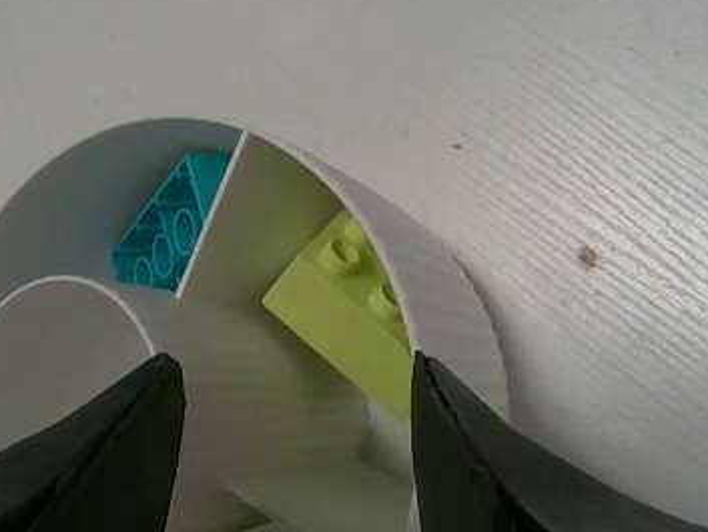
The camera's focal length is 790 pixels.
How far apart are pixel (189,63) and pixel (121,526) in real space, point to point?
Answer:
24.3 centimeters or so.
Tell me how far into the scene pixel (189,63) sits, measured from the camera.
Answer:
Around 31.3 centimeters.
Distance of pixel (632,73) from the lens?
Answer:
Looks like 23.9 centimeters.
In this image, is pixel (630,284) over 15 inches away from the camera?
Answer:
nope
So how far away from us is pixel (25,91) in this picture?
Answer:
Close to 35.3 centimeters.
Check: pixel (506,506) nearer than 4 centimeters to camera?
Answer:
nope
